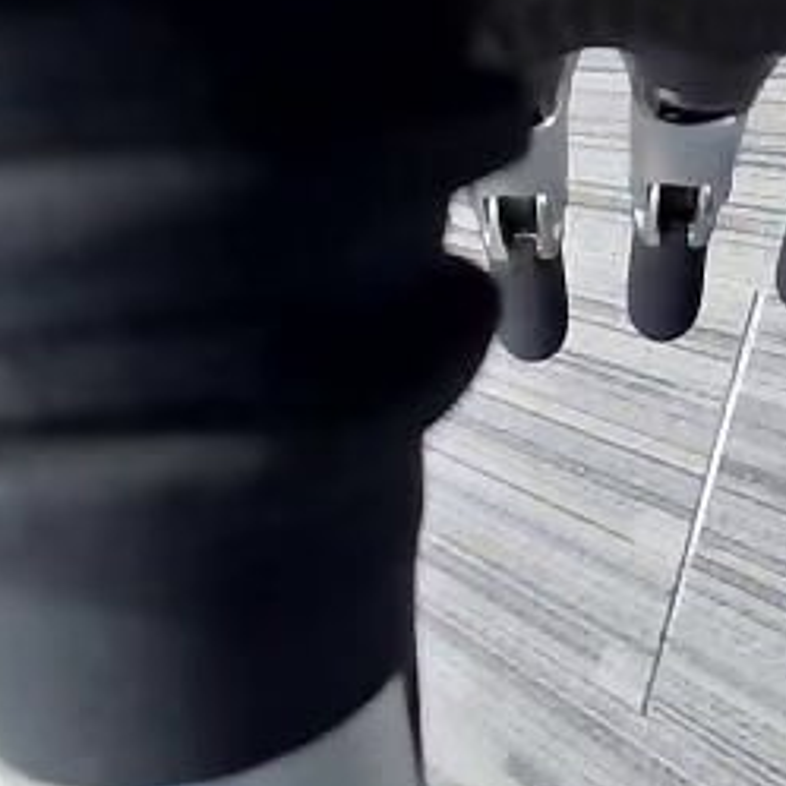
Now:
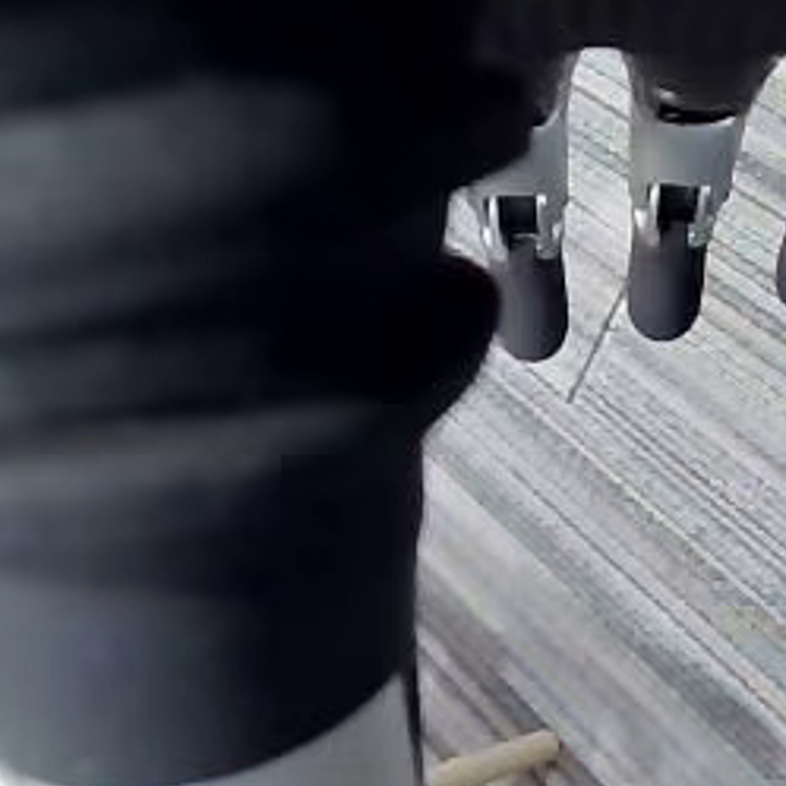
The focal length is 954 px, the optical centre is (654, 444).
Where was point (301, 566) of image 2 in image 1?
on the gripper
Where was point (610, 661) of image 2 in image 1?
out of view
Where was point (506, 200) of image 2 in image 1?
on the gripper
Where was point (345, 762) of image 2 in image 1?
on the gripper
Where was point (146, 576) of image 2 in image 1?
on the gripper
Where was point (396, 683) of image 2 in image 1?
on the gripper
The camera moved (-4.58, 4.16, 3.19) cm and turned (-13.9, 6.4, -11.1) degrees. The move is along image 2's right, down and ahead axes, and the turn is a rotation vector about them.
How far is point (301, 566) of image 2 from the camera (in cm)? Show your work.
Same point in image 1: it moves with the camera, so can't triangulate
Estimated depth ≈ 5.7 cm
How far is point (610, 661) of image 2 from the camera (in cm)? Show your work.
Same point in image 1: out of view, so can't triangulate
Estimated depth ≈ 68.7 cm
